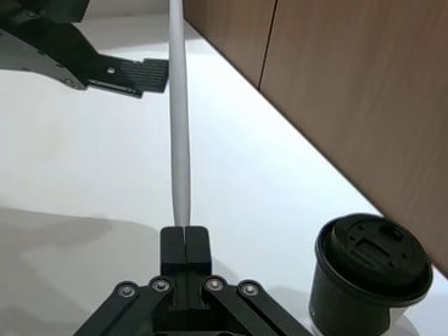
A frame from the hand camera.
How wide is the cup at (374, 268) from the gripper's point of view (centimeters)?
11.2 cm.
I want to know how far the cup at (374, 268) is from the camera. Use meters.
0.360 m.
